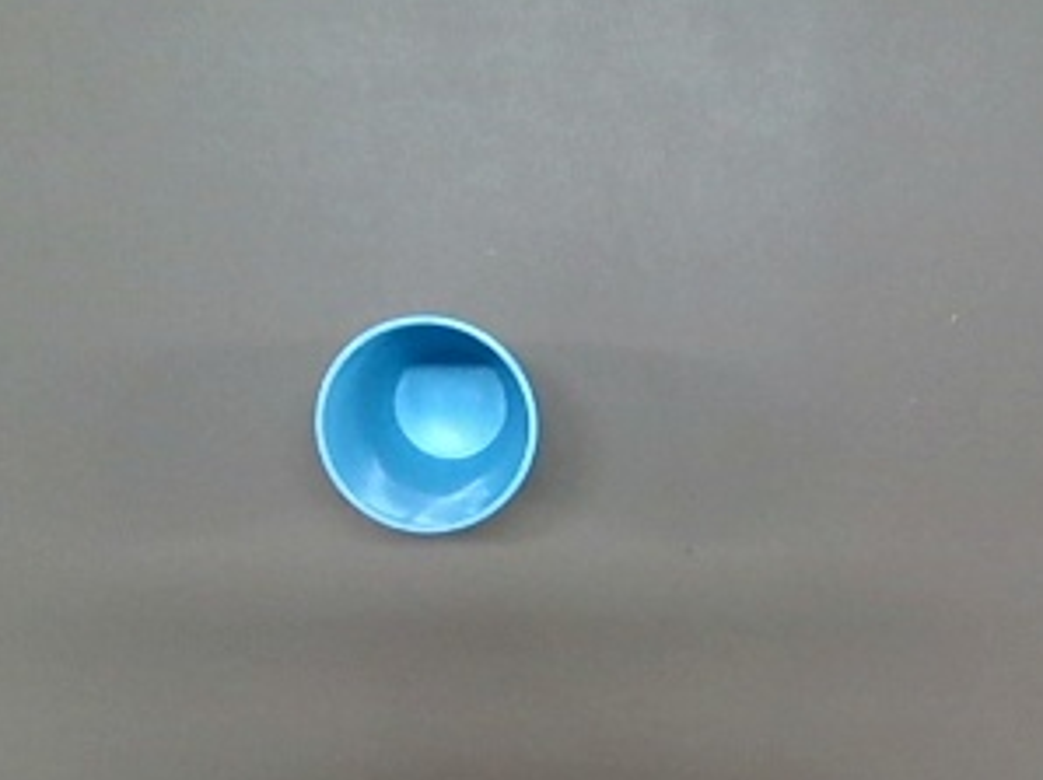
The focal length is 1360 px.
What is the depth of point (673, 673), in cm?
62.7
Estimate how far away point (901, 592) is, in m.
0.625
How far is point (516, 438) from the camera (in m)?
0.557
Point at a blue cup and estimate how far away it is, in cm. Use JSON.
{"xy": [421, 403], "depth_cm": 58.3}
